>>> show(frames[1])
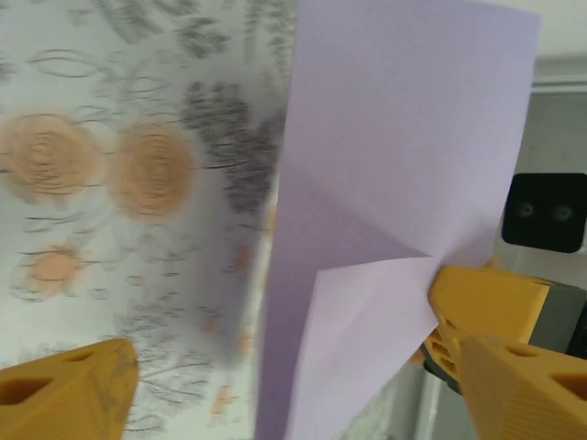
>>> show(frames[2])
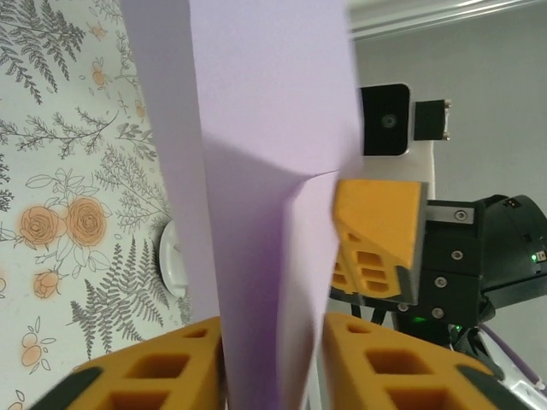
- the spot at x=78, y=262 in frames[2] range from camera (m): 0.25
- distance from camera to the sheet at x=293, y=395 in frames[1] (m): 0.11
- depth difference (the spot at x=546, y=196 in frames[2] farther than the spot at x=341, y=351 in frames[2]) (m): 0.56
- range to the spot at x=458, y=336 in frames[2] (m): 0.25
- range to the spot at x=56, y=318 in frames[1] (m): 0.13
